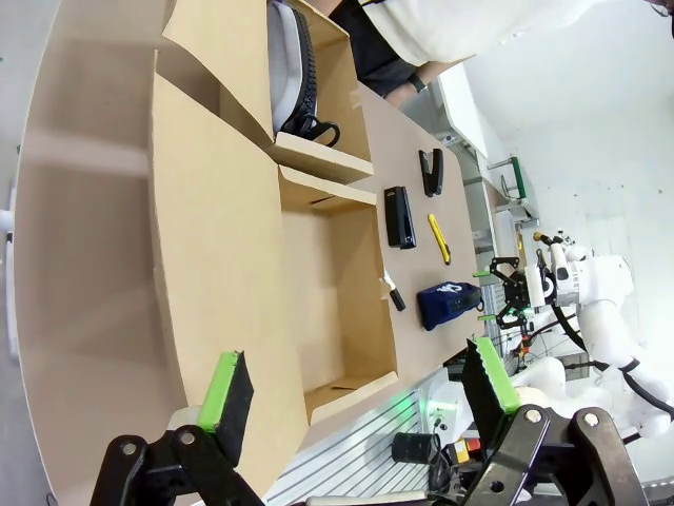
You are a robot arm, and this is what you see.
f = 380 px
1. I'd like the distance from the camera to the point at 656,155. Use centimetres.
Approximately 233.2 centimetres.
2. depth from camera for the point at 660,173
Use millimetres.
Somewhere near 2329 millimetres.
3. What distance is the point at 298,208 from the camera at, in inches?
It's about 19.6 inches away.
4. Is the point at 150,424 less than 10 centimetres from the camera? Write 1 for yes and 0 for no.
0
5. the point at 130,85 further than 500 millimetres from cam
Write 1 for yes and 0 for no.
0
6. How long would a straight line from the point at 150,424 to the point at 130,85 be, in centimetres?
Best guess: 31.9 centimetres.
